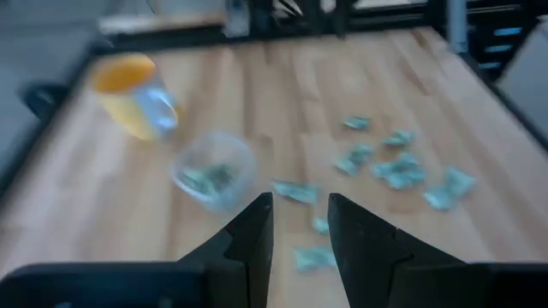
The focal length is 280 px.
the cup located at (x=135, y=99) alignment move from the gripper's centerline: left 7.4 inches, up 0.2 inches
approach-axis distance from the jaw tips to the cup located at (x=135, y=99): 10.0 inches
